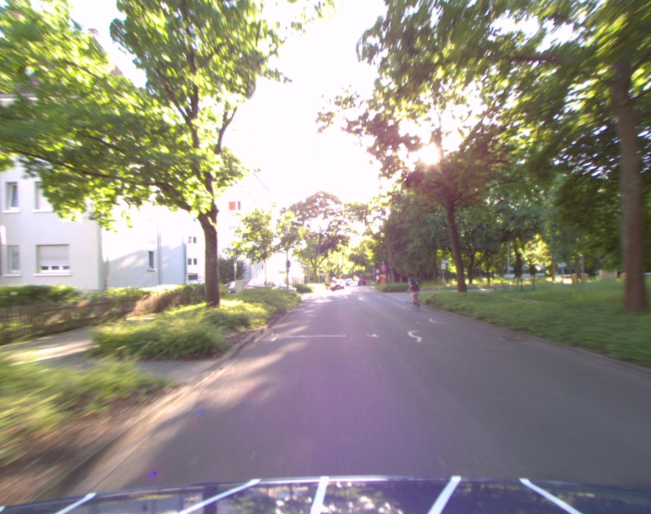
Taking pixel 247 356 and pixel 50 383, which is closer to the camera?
pixel 50 383

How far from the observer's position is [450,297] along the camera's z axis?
18362 mm

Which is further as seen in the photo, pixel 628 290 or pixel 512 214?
pixel 512 214

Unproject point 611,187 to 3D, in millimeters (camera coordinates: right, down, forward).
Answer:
(9411, -2266, 13011)

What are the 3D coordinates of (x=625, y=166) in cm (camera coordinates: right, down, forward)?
(630, -188, 832)

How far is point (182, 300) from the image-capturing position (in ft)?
63.9

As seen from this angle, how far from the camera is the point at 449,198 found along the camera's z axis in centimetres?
1761

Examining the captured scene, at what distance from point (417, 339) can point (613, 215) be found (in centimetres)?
1001

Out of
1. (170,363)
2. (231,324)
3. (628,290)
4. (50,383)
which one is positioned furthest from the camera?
(231,324)

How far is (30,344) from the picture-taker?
9.45 metres

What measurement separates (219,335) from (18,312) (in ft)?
16.9

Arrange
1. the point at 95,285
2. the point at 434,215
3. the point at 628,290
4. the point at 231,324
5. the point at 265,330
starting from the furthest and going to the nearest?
the point at 434,215 → the point at 95,285 → the point at 265,330 → the point at 231,324 → the point at 628,290

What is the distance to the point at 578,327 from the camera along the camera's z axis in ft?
28.0

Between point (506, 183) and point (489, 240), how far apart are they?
18444 millimetres

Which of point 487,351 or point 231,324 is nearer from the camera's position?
point 487,351

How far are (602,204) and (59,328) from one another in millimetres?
18482

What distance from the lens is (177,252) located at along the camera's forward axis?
2715 cm

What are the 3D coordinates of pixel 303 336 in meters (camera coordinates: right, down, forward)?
(-0.65, 2.37, 11.34)

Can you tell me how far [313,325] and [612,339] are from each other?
28.5 feet

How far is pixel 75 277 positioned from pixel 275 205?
34.9 feet

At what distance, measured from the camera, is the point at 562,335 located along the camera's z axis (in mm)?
8571

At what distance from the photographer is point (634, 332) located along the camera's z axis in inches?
297

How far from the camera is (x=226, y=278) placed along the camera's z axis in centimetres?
4542
